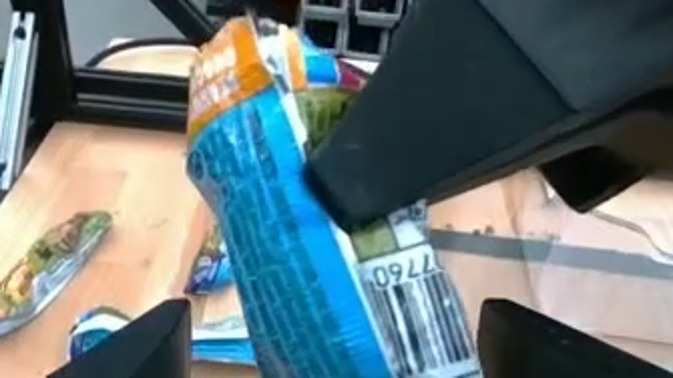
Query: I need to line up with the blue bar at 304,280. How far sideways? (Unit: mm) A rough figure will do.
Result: Left by 6 mm
